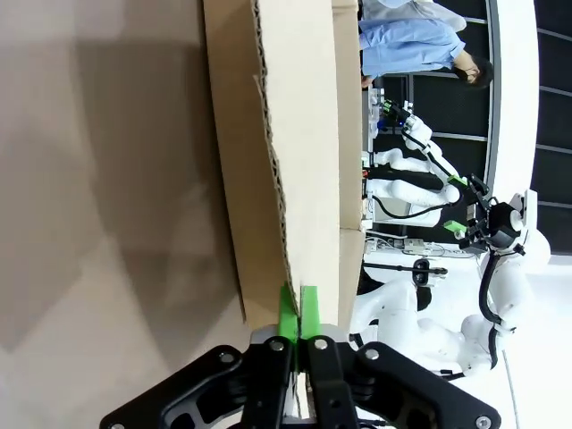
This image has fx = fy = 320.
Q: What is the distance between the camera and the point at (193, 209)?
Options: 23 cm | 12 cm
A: 23 cm
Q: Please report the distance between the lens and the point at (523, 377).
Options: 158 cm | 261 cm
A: 261 cm
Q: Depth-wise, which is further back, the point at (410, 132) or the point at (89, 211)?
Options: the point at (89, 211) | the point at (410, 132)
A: the point at (410, 132)
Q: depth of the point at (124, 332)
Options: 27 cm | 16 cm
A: 16 cm
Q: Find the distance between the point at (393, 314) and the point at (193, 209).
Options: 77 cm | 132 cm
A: 77 cm
